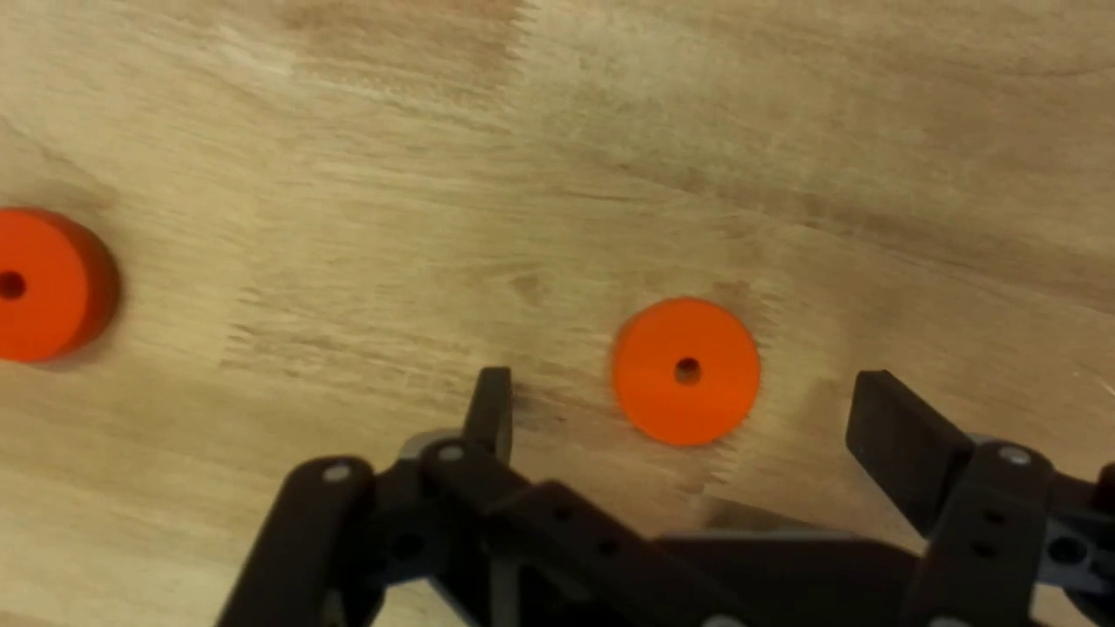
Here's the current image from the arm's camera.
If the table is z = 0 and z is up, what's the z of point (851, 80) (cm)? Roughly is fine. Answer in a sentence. It's 0 centimeters up.
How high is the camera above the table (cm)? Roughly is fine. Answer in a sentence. The camera is at 17 centimeters.
